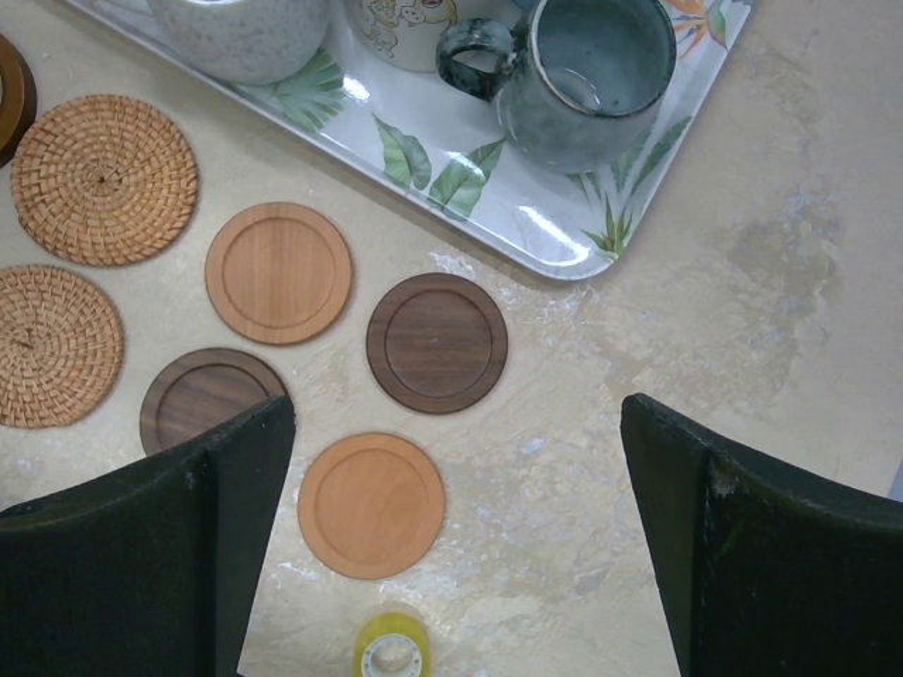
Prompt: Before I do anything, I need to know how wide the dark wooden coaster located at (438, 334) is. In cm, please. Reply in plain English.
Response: In reality, the dark wooden coaster located at (438, 334) is 8.9cm wide.

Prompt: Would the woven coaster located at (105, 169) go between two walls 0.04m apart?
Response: no

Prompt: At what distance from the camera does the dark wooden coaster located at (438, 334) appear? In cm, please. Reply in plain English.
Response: From where the picture was taken, the dark wooden coaster located at (438, 334) is about 35.5cm away.

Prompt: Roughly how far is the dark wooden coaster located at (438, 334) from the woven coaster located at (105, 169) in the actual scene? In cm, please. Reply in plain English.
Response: The Euclidean distance from the dark wooden coaster located at (438, 334) to the woven coaster located at (105, 169) measures 22.9cm.

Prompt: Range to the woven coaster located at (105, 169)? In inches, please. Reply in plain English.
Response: The woven coaster located at (105, 169) lies at roughly 13.3in from the camera.

